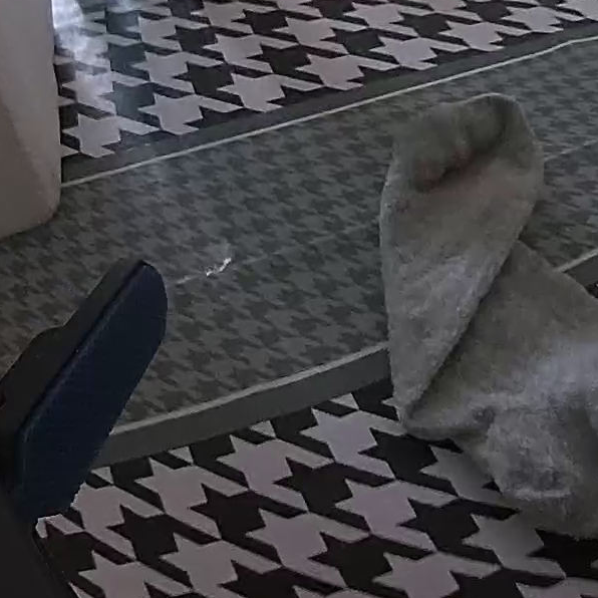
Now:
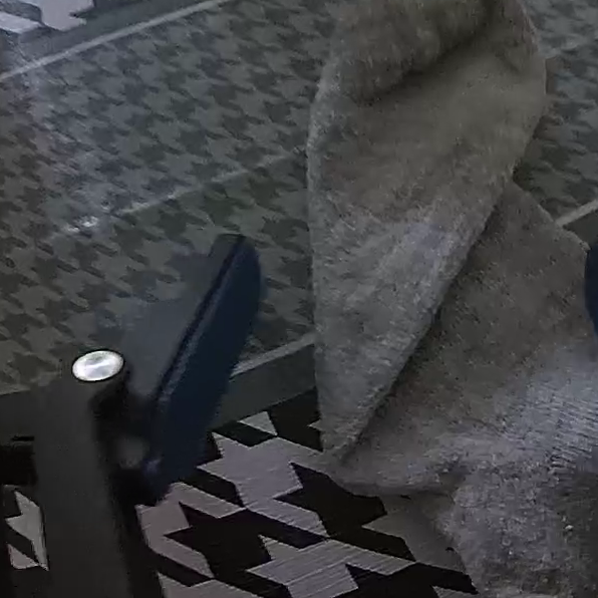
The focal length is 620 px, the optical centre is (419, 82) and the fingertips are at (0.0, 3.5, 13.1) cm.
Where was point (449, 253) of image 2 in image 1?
[479, 280]
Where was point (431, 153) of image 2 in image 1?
[467, 219]
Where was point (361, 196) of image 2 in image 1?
[419, 248]
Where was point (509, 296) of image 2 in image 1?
[521, 311]
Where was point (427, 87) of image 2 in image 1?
[463, 178]
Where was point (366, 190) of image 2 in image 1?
[422, 244]
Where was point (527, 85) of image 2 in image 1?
[531, 175]
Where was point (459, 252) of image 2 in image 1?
[486, 280]
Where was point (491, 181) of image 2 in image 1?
[507, 234]
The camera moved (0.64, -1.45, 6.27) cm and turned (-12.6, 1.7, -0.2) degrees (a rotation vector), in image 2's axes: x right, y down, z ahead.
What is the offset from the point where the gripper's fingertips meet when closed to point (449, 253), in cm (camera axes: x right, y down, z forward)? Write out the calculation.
Match in image 1: (479, 280)
Lens distortion: small
With the camera's turn undone = (479, 280) rotated by (12.6, -1.7, 0.2) degrees = (458, 137)
Parallax in y = 137 - 253 = -116 px
Pixels from centre = 137 - 82 = 55 px
Depth = (focal length * move down - pixels from centre * move ahead) / parallax = (620 * (-1.45) - 55 * 6.27) / (-116) = (-899 - 344.85) / (-116) = -1243.85 / (-116) = 10.7 cm
Right of the camera = (x - centre x) * depth / focal length = (449 - 419) * 10.7 / 620 = 0.5 cm
Down from the camera = (y - centre y) * depth / focal length = (253 - 82) * 10.7 / 620 = 3.0 cm
Offset = (right, down, depth) - fingertips = (0.5, 3.0, 10.7) - (0.0, 3.5, 13.1) = (0.5, -0.5, -2.4) cm
Between the fingers? maybe
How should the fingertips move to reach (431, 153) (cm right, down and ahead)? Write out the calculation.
Match in image 1: (467, 219)
Lens distortion: small
With the camera's turn undone = (467, 219) rotated by (12.6, -1.7, 0.2) degrees = (447, 80)
Parallax in y = 80 - 153 = -73 px
Pixels from centre = 80 - 82 = -2 px
Depth = (focal length * move down - pixels from centre * move ahead) / parallax = (620 * (-1.45) - (-2) * 6.27) / (-73) = (-899 - (-12.54)) / (-73) = -886.46 / (-73) = 12.1 cm
Right of the camera = (x - centre x) * depth / focal length = (431 - 419) * 12.1 / 620 = 0.2 cm
Down from the camera = (y - centre y) * depth / focal length = (153 - 82) * 12.1 / 620 = 1.4 cm
Offset = (right, down, depth) - fingertips = (0.2, 1.4, 12.1) - (0.0, 3.5, 13.1) = (0.2, -2.1, -1.0) cm
Between the fingers? no
